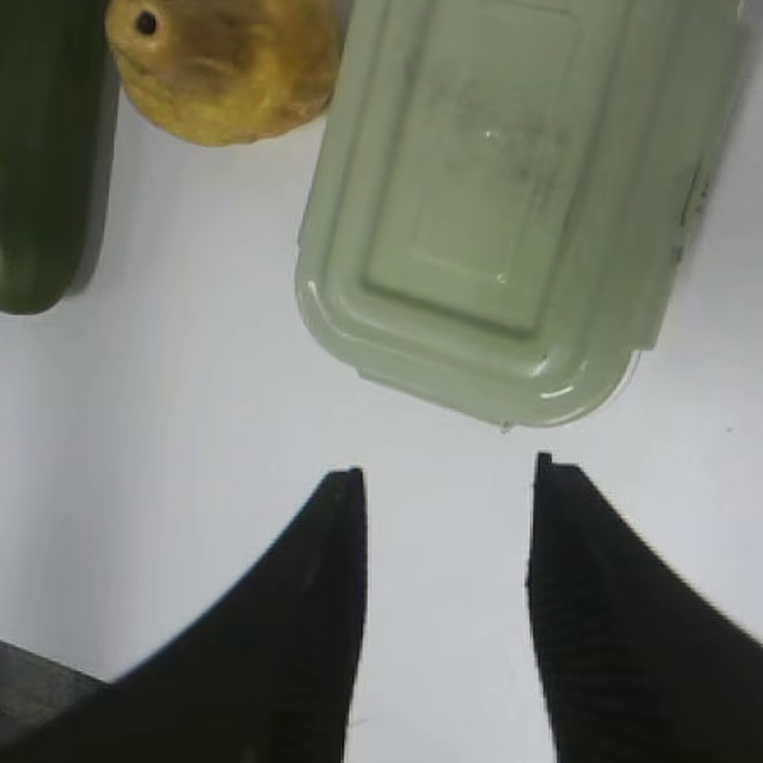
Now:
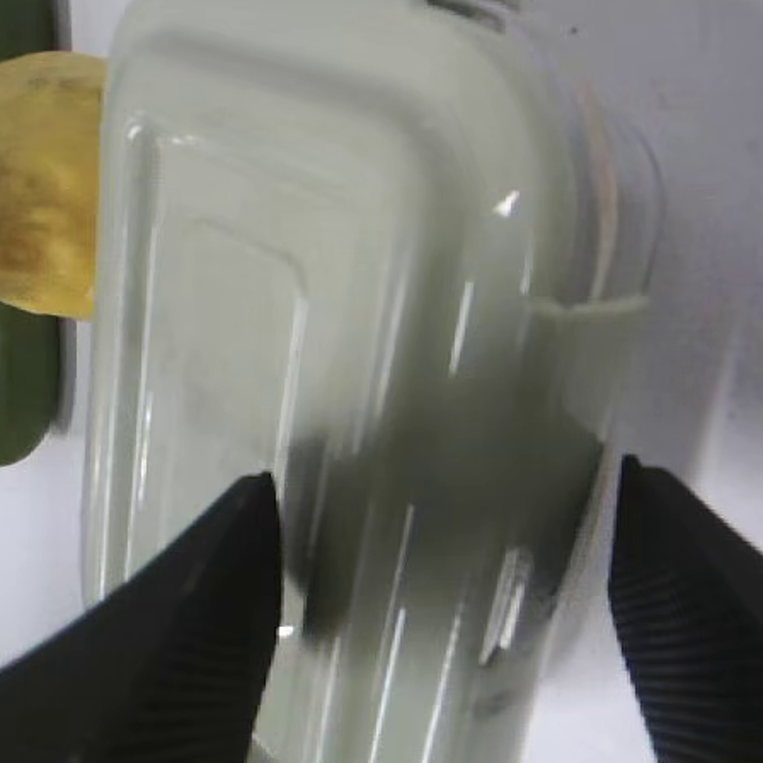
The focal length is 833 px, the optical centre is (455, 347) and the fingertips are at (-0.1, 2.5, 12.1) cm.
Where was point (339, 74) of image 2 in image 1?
out of view
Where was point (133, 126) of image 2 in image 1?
out of view
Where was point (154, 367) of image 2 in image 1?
[424, 100]
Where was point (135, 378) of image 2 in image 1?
[406, 111]
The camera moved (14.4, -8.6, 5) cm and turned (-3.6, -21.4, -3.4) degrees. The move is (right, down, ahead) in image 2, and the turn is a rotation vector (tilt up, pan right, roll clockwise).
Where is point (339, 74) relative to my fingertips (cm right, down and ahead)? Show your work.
Same point in image 1: out of view, so can't triangulate
Estimated depth ≈ 10.7 cm
Right of the camera = (x - centre x) × depth / focal length = (339 - 455) × 10.7 / 833 = -1.5 cm
Down from the camera = (y - centre y) × depth / focal length = (74 - 347) × 10.7 / 833 = -3.5 cm
From the fingertips = (right, down, depth) - fingertips = (-1.5, -3.5, 10.7) - (-0.1, 2.5, 12.1) = (-1.4, -6.0, -1.4) cm
Is that point where the fingertips would close? no
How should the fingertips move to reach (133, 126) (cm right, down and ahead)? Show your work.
Same point in image 1: out of view, so can't triangulate
Estimated depth ≈ 13.8 cm
Right of the camera = (x - centre x) × depth / focal length = (133 - 455) × 13.8 / 833 = -5.3 cm
Down from the camera = (y - centre y) × depth / focal length = (126 - 347) × 13.8 / 833 = -3.7 cm
From the fingertips = (right, down, depth) - fingertips = (-5.3, -3.7, 13.8) - (-0.1, 2.5, 12.1) = (-5.2, -6.2, 1.7) cm
Is that point where the fingertips would close? no
